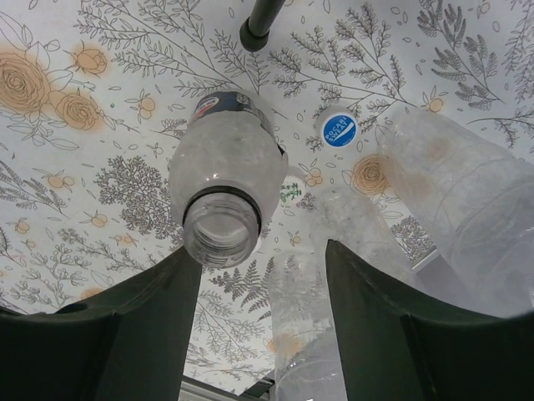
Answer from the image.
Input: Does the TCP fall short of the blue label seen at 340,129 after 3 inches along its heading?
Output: yes
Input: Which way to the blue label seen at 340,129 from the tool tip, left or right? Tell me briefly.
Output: Right, judging by the image.
